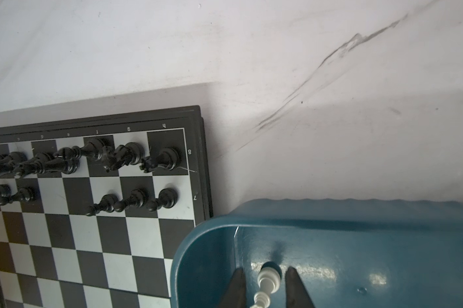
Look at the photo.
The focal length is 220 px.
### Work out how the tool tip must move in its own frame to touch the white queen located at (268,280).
0.6 centimetres to the right, 8.0 centimetres down, 5.6 centimetres forward

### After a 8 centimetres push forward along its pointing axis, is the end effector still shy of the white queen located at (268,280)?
no

